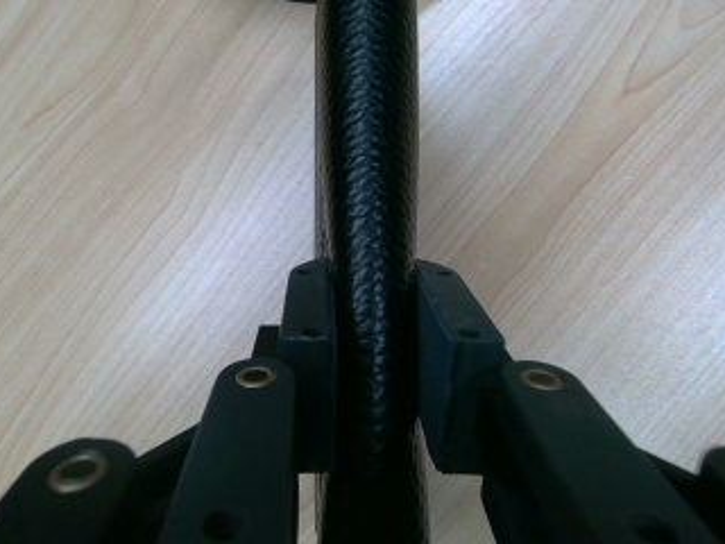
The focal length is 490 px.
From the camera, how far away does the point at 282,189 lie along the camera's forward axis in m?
0.213

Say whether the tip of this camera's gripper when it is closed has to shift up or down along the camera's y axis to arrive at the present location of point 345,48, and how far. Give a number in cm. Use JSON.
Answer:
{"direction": "up", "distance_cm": 5.6}

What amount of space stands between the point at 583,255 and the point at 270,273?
4.81 inches

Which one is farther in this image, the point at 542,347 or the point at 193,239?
the point at 193,239

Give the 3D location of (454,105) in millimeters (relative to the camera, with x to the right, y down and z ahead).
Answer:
(37, -68, 205)

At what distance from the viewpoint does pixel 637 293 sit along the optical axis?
18.3 cm

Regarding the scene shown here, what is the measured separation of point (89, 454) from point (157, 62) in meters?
0.226

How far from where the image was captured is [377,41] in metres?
0.104

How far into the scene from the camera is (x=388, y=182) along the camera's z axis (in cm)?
9.9

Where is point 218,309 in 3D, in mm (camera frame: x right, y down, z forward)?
(-63, 16, 210)

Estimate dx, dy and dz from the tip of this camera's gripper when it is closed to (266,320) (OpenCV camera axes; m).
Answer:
(-0.041, 0.013, 0.092)

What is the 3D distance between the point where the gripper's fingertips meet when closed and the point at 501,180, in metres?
0.108

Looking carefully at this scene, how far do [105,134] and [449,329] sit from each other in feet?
0.729

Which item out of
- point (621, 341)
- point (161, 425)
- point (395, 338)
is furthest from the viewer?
point (161, 425)

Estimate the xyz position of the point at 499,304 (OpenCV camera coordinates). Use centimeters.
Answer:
(5.1, 1.2, 19.1)

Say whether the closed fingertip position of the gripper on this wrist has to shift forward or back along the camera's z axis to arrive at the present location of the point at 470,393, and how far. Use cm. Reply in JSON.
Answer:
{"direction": "back", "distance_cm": 3.5}

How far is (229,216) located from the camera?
0.215 metres

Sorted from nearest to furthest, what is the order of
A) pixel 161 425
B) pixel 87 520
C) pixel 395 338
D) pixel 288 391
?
pixel 87 520
pixel 288 391
pixel 395 338
pixel 161 425

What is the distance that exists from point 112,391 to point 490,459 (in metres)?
0.194

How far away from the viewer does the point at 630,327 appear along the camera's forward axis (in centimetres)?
18.2

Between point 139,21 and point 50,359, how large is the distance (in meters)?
0.173

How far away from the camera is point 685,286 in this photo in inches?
7.13

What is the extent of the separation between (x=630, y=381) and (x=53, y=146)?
0.913 ft

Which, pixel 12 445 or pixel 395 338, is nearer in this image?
pixel 395 338

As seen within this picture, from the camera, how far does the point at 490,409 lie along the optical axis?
74 millimetres

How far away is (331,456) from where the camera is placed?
8.2cm
